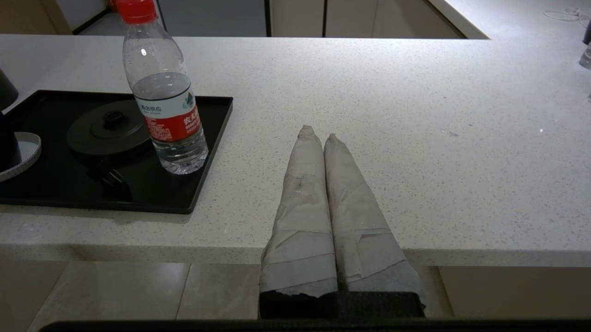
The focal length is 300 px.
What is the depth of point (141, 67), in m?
0.306
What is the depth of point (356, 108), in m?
0.528
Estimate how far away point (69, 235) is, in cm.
33.6
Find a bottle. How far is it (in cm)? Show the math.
Location: (169, 106)
Endpoints: (132, 92), (188, 77)
Size in the image = sqrt((188 - 132)^2 + (92 - 77)^2) = 58 px
True size ≈ 6.1 cm
Depth = focal length * true size / size in the image = 300 * 6.1 / 58 = 31.6 cm
